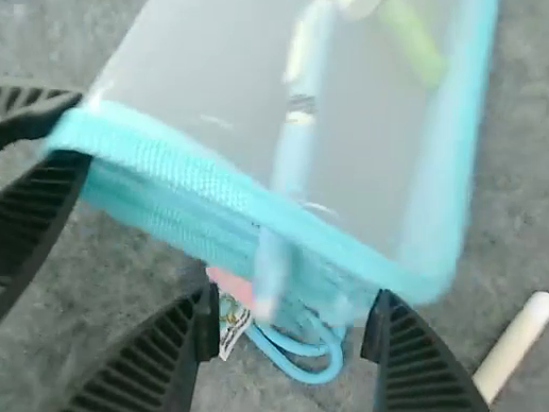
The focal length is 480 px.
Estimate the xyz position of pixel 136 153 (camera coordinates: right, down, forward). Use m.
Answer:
(-0.035, -0.013, 0.121)

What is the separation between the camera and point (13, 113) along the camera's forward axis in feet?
0.392

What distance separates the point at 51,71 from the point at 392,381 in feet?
0.677

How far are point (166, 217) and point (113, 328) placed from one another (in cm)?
9.6

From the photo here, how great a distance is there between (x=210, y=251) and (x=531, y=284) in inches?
6.50

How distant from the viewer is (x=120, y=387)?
87 mm

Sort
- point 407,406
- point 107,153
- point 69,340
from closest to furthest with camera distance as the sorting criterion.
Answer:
1. point 407,406
2. point 107,153
3. point 69,340

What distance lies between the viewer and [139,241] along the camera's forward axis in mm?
223

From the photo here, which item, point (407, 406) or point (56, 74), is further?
point (56, 74)

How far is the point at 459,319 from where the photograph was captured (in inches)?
9.05

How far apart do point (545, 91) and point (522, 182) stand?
4.5 centimetres

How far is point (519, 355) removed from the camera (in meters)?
0.227

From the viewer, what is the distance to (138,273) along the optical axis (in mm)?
222

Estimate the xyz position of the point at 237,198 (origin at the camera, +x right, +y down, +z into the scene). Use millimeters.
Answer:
(-10, -2, 127)

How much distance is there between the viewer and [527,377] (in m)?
0.230

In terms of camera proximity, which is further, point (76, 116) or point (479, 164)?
point (479, 164)

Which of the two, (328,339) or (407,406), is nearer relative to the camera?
(407,406)

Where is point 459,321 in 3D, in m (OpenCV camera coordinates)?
(0.088, 0.055, 0.230)

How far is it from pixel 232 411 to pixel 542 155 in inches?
7.55

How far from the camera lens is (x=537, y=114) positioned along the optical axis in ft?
0.778

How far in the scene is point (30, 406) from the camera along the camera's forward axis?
21.5 cm

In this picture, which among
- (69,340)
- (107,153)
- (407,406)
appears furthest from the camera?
(69,340)
